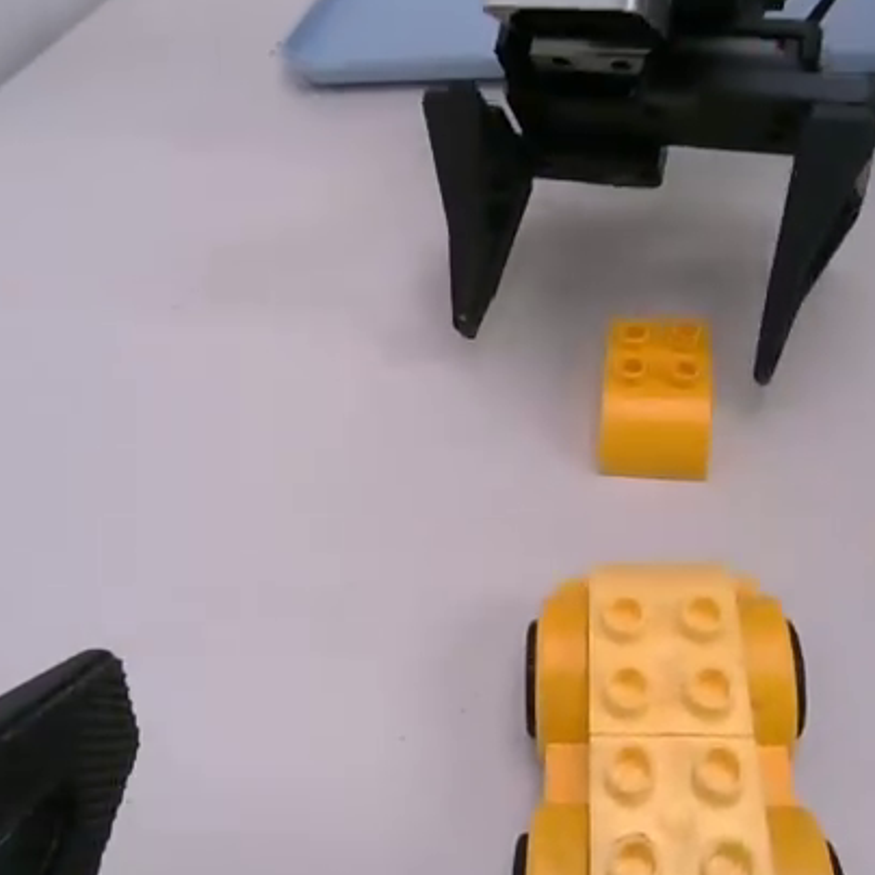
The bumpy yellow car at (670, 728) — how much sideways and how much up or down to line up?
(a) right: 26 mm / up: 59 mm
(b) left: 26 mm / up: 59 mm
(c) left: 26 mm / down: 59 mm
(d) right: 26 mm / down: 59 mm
d

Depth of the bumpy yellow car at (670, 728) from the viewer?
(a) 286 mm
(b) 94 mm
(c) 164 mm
c

